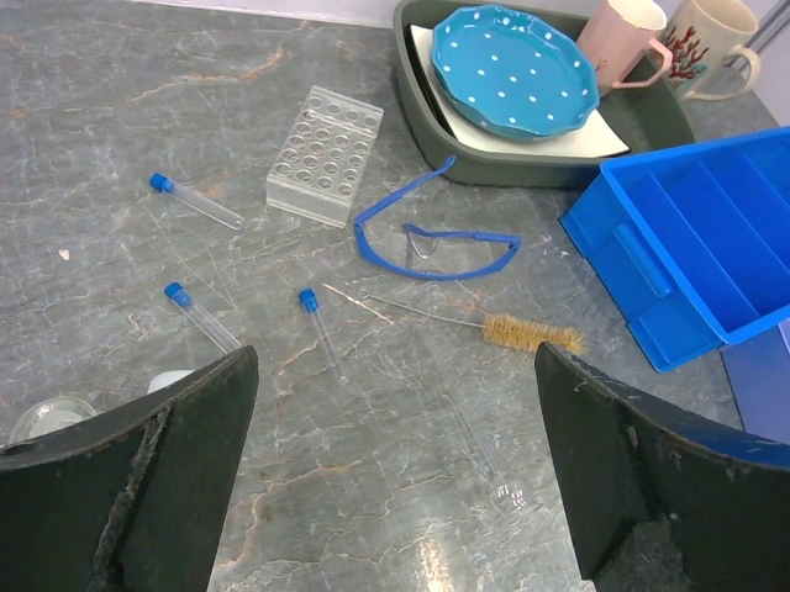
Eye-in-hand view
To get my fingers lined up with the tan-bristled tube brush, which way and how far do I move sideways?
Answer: right 9.0 centimetres
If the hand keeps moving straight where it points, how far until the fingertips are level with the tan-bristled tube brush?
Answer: 16.6 centimetres
